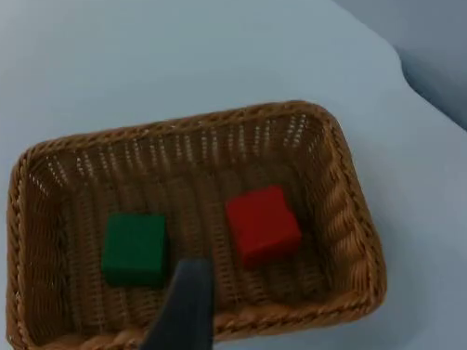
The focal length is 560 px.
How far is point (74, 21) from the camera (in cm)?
65.7
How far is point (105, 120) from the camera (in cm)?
59.1
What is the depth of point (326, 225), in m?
0.497
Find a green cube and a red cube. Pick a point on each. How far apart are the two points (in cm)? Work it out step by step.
Green cube: pixel (135, 248), depth ≈ 45.5 cm
Red cube: pixel (265, 228), depth ≈ 45.8 cm
Gap across the image ≈ 10.6 cm
Depth gap = 45.8 - 45.5 = 0.3 cm
Straight-line distance = √(gap across the image² + depth gap²) = √(10.6² + 0.3²) = 10.6 cm
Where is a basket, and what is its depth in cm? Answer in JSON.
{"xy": [177, 169], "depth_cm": 53.7}
